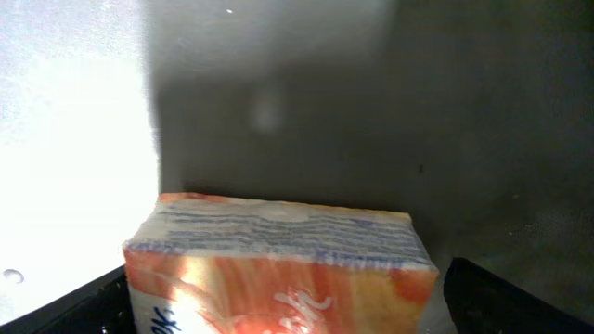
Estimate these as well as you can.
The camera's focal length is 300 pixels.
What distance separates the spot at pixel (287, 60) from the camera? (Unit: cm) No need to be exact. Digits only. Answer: 8
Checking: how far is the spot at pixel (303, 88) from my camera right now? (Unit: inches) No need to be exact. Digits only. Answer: 3
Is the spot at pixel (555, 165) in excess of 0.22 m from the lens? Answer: no
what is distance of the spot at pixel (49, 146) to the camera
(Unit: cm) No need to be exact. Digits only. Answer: 9
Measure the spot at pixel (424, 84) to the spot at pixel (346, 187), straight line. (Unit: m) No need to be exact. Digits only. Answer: 0.04
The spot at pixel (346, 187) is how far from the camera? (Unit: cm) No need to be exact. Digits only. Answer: 9
